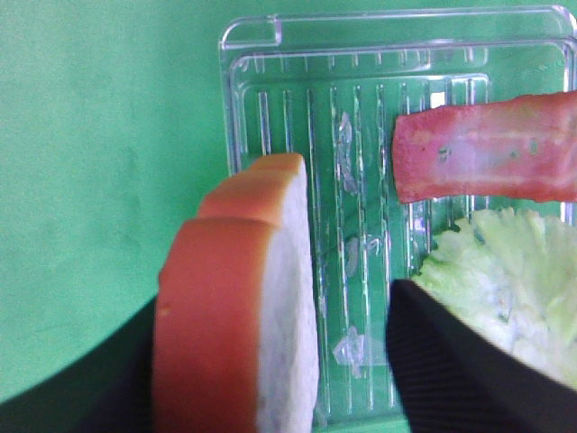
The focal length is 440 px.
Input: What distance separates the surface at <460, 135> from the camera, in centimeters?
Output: 21 cm.
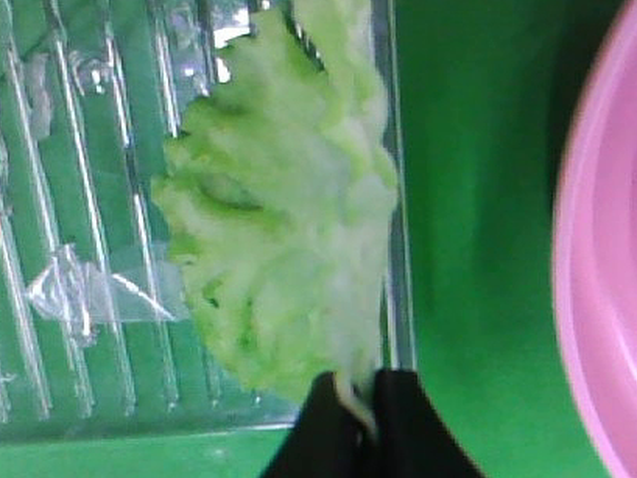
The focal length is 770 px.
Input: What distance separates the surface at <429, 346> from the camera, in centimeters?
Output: 19 cm.
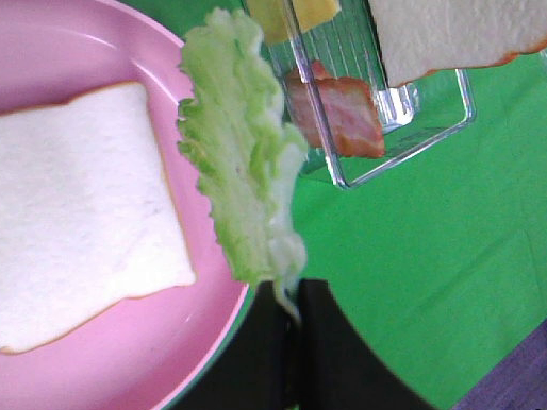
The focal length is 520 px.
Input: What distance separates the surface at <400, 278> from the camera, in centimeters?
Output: 40 cm.
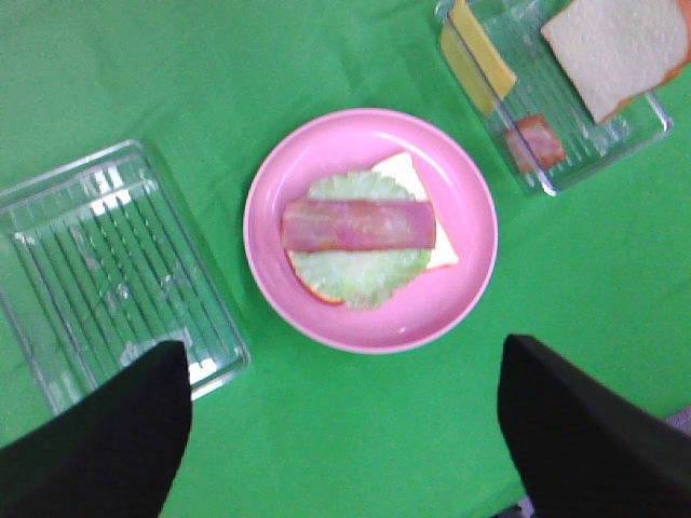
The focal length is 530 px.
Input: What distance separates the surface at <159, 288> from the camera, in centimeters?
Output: 43 cm.
